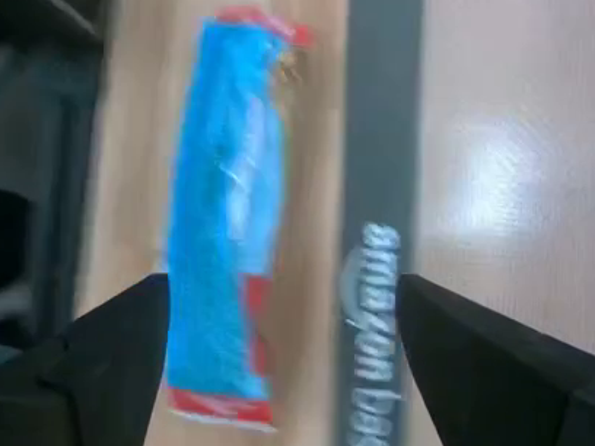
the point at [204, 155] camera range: 13.8 centimetres
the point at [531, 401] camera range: 6.9 centimetres
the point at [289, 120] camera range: 16.1 centimetres
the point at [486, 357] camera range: 7.8 centimetres
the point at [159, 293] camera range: 9.5 centimetres
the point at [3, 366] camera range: 6.2 centimetres
